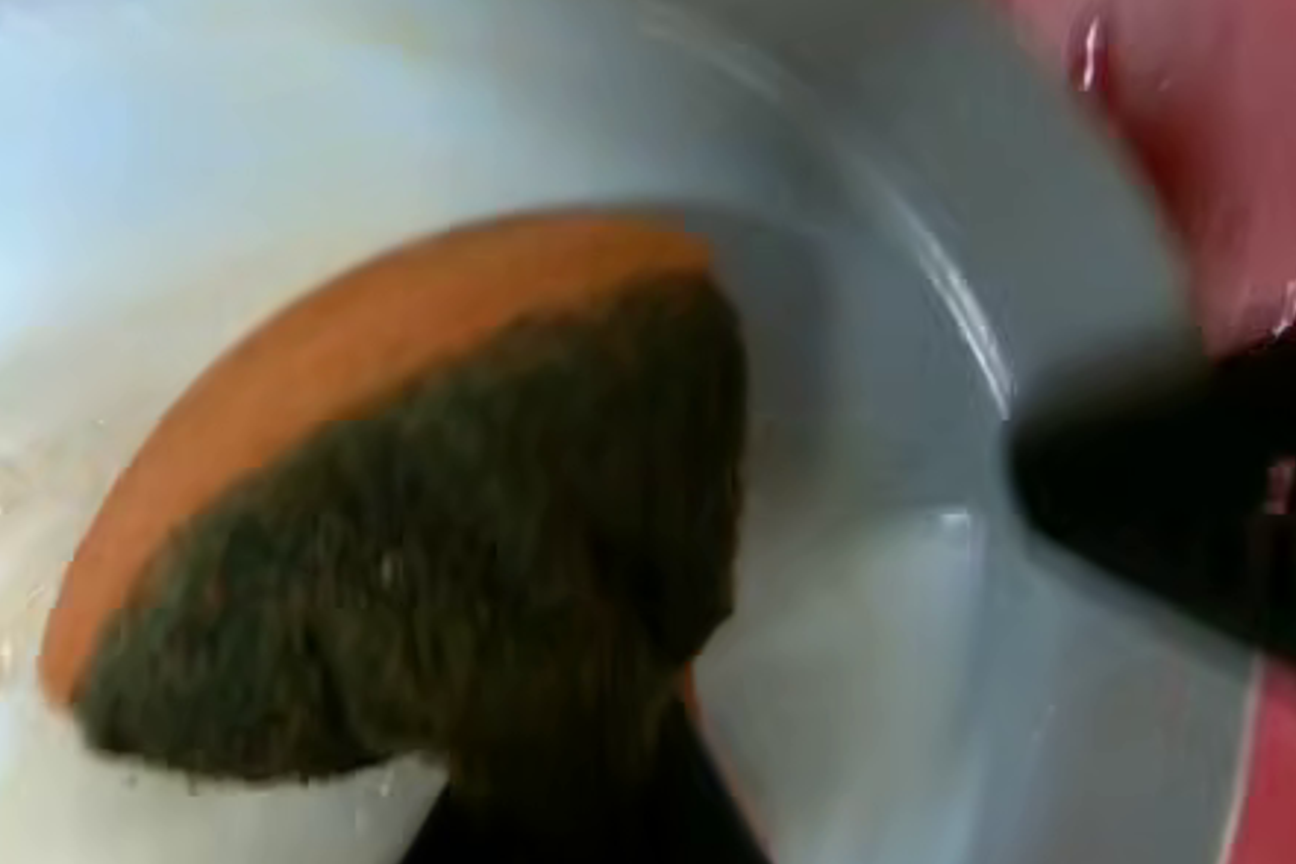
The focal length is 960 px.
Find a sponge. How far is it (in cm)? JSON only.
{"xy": [404, 565], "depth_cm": 8.1}
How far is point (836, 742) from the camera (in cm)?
11.1
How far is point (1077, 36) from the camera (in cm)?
10.5
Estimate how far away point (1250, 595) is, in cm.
9.0
